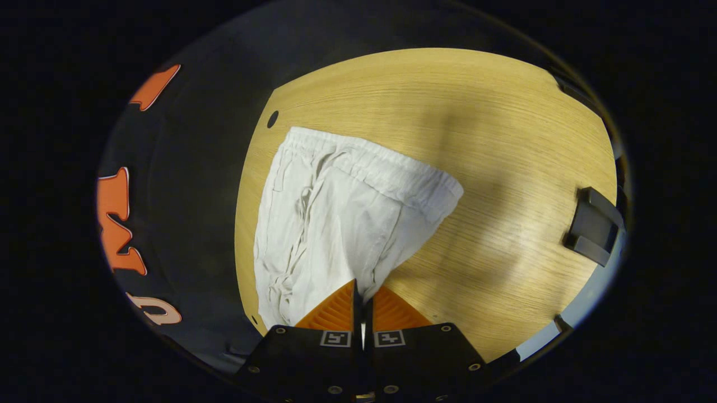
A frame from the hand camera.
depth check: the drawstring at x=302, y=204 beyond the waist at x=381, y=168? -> Yes.
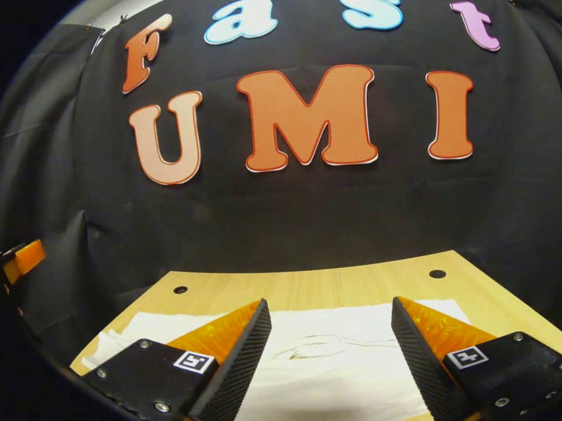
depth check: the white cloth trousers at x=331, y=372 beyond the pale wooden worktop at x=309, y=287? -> No.
